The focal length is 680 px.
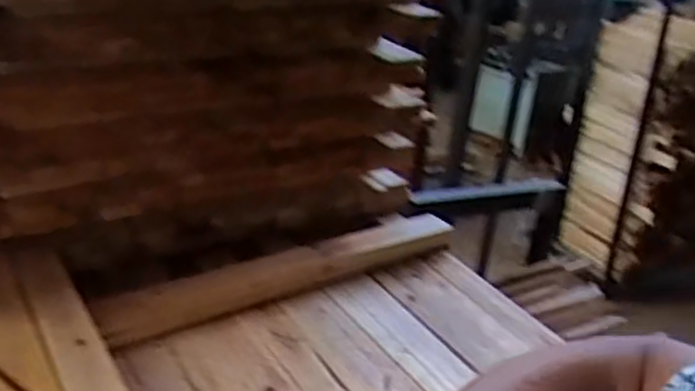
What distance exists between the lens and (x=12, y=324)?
577 mm

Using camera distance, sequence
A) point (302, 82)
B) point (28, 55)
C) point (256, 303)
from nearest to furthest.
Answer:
point (28, 55)
point (256, 303)
point (302, 82)

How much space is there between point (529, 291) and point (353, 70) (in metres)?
0.970

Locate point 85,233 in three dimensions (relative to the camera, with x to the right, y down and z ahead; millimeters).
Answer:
(-274, 39, 716)

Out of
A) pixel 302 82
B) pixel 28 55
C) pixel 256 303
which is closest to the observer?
pixel 28 55

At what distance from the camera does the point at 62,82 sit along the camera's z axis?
664mm

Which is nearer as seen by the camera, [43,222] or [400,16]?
[43,222]

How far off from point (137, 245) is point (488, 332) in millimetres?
396

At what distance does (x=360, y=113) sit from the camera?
876 mm

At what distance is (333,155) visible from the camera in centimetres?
85.7

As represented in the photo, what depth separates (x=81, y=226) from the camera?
715 mm

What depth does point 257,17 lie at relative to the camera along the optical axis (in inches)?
28.64

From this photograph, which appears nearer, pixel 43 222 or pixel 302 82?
pixel 43 222

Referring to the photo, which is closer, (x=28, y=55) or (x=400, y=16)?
(x=28, y=55)

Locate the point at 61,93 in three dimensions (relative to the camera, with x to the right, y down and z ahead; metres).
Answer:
(-0.279, -0.099, 0.668)

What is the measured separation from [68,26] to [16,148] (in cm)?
13.0

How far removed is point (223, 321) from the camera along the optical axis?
27.64 inches

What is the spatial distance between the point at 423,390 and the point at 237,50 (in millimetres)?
416

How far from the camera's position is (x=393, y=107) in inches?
35.80

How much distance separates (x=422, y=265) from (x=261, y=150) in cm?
23.9

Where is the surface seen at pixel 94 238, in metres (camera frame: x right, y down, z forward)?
(-0.267, 0.045, 0.723)

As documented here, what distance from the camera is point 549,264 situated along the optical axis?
1.675 metres

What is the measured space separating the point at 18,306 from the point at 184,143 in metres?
0.244
